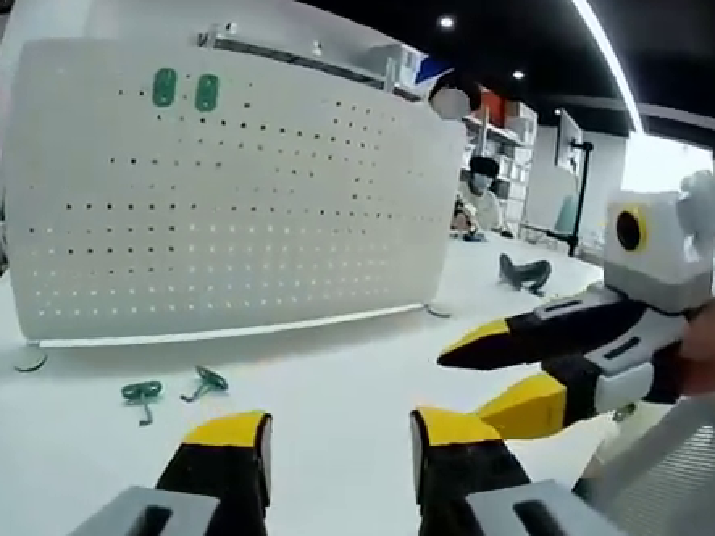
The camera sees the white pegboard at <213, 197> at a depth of 0.376 m.
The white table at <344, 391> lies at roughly 0.379 m from the camera.
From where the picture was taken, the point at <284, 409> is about 0.329 m away.
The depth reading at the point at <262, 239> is 0.433 m.
